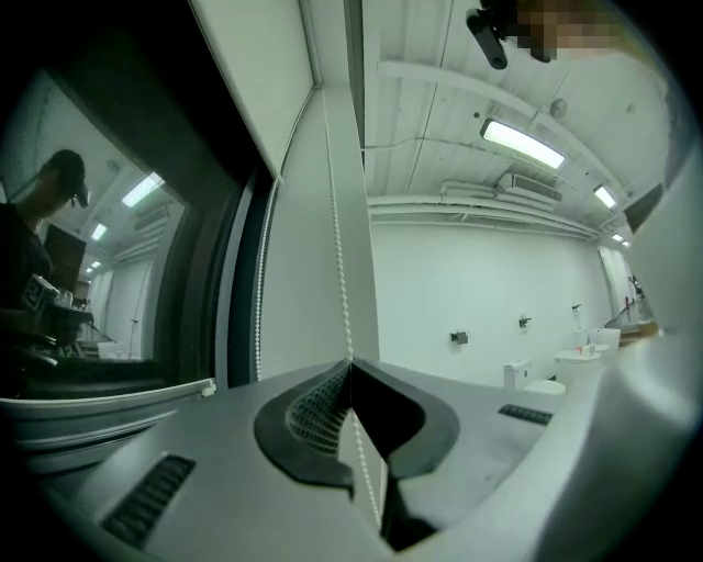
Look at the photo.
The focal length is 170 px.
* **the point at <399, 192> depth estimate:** 2049 millimeters.
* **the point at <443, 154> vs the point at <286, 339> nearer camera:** The point at <286, 339>.
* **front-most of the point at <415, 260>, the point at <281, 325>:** The point at <281, 325>.
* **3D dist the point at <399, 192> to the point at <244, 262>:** 2266 millimeters.
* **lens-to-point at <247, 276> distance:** 296 millimeters.
